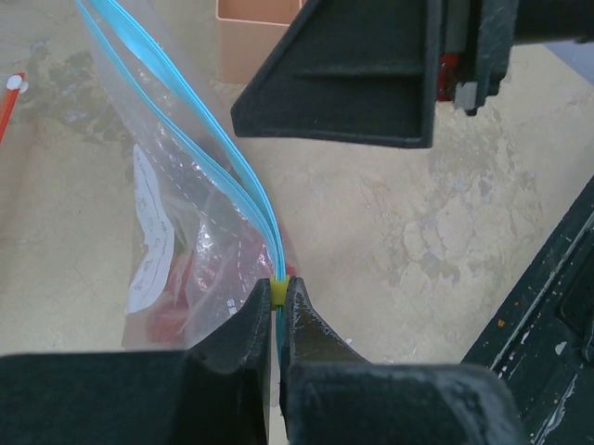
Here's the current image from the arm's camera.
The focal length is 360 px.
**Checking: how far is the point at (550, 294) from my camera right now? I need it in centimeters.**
Roughly 40.2 centimeters from the viewpoint.

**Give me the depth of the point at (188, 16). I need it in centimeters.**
About 44.4 centimeters from the camera.

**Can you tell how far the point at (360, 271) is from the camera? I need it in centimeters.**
It's about 37.5 centimeters away.

